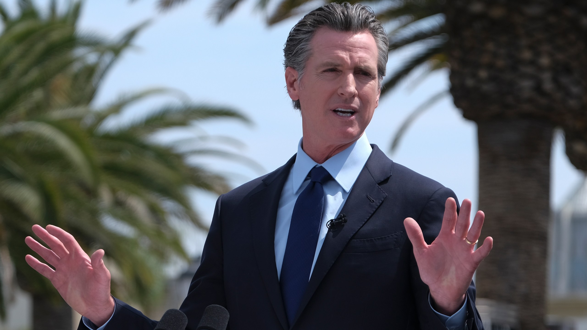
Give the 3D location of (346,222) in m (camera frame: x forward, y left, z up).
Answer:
(4.90, -0.18, -0.19)

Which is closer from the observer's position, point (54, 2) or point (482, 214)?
point (482, 214)

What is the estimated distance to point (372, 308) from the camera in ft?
15.4

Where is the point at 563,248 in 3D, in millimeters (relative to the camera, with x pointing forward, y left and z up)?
(68062, -12518, -3886)

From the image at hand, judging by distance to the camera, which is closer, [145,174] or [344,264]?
[344,264]

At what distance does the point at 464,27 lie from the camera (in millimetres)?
19422

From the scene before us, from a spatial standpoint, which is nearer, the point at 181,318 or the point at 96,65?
the point at 181,318

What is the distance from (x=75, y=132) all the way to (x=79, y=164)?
25.5 inches

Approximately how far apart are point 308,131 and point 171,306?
51605 millimetres

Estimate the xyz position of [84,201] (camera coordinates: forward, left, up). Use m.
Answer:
(24.16, 3.44, -0.60)

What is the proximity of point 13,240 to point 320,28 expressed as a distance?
19511mm

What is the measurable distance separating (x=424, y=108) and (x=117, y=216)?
742cm

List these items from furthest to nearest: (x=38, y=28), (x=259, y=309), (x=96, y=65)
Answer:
(x=96, y=65) → (x=38, y=28) → (x=259, y=309)

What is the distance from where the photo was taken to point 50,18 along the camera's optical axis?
28891 millimetres

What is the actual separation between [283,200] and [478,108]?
46.0 feet

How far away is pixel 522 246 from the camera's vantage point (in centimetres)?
1914

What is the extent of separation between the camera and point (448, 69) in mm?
20859

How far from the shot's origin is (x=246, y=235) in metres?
5.32

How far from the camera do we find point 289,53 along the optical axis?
560 cm

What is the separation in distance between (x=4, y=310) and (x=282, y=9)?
7.07 m

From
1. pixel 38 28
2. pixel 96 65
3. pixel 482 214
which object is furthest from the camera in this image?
pixel 96 65

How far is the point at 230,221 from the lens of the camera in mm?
5562

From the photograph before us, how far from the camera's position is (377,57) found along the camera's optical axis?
524 cm
